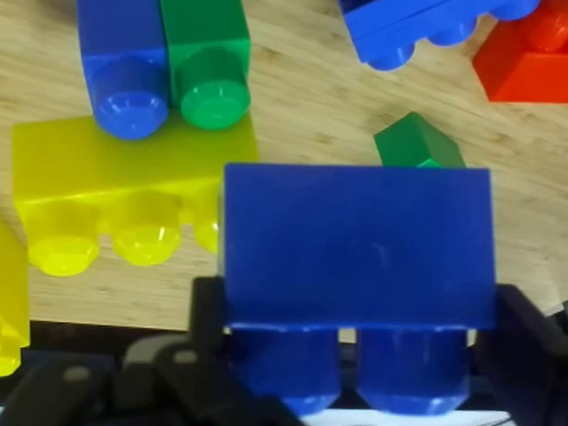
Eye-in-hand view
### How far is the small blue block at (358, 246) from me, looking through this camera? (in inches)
6.1

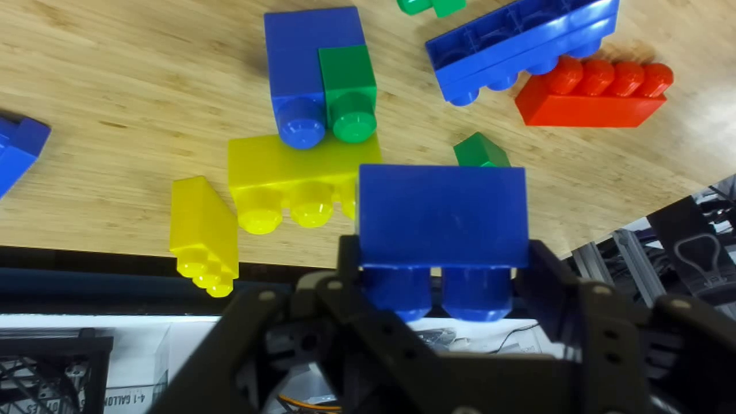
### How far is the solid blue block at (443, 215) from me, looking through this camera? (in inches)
6.1

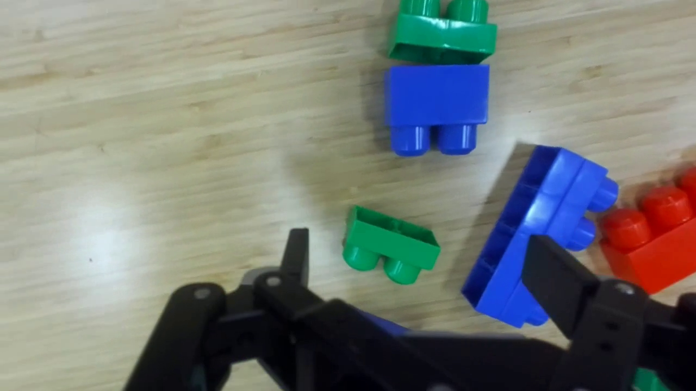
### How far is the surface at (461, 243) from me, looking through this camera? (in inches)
12.1

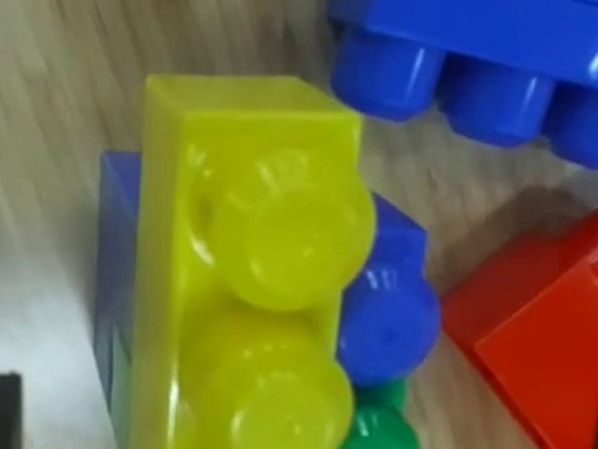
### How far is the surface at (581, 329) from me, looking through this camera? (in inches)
11.9

